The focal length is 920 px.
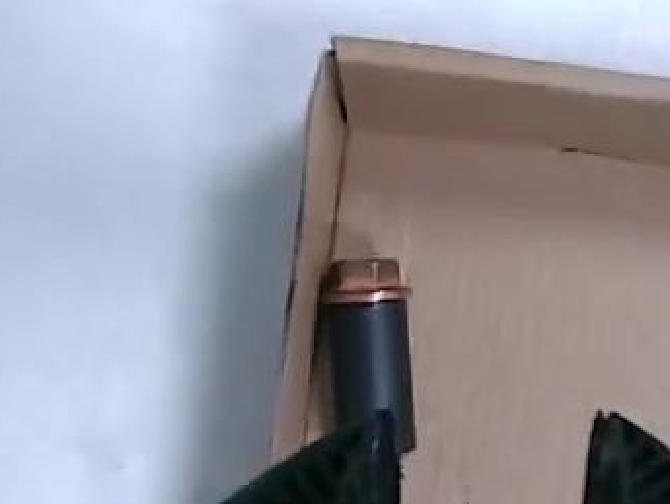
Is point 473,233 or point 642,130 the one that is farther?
point 473,233

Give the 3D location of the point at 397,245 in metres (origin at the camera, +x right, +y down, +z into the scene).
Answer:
(0.014, -0.001, 0.204)

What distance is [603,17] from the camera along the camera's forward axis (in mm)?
205

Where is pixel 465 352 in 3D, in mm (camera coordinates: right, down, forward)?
(29, 22, 203)

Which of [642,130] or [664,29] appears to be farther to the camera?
[664,29]

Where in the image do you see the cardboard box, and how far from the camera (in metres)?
(613,126), 0.174 metres

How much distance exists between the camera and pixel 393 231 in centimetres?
20.4

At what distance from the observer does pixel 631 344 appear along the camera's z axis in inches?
7.88

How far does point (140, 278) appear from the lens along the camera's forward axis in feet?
0.686

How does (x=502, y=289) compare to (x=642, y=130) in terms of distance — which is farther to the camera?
(x=502, y=289)

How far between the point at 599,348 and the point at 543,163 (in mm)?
43

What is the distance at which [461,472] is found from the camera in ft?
0.664

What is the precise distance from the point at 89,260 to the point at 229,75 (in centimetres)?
5.0

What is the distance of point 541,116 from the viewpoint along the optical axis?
0.566 ft

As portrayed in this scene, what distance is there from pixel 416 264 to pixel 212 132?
0.052m

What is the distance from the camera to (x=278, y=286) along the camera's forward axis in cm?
20.7

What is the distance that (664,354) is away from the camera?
0.199 m

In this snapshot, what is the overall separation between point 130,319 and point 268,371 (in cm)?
3.1
